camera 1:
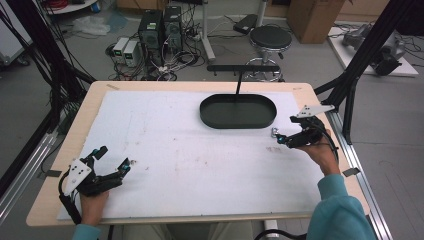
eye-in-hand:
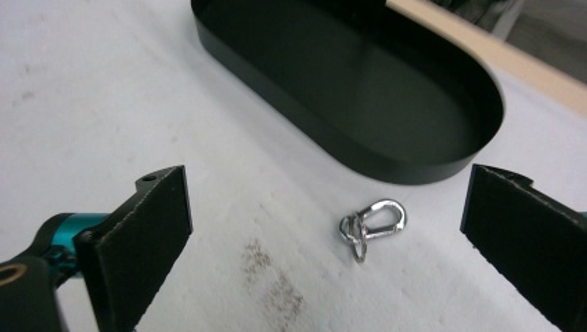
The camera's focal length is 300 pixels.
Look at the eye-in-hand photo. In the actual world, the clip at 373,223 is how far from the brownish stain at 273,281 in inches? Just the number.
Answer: 2.9
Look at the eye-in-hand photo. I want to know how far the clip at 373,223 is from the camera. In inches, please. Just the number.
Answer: 7.8
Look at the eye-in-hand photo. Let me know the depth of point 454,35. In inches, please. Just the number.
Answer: 13.4
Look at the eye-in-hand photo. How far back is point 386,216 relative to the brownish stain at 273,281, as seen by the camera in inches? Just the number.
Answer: 1.1
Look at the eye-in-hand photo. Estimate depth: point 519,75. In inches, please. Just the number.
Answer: 12.0
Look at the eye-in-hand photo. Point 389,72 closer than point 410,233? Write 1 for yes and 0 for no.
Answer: 0
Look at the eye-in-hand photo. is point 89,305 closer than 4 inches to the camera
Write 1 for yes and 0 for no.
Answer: 0
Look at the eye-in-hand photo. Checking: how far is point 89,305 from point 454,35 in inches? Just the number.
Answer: 16.2
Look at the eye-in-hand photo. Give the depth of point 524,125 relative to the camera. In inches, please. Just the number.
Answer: 10.2
